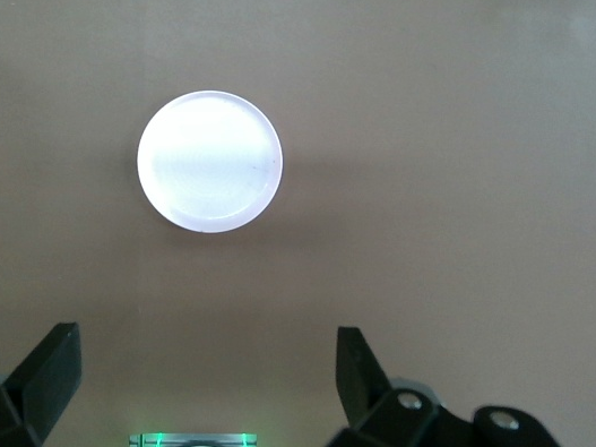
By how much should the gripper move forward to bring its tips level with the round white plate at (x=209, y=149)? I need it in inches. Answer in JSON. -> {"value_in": 16.5}
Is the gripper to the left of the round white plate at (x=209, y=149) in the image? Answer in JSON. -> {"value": false}
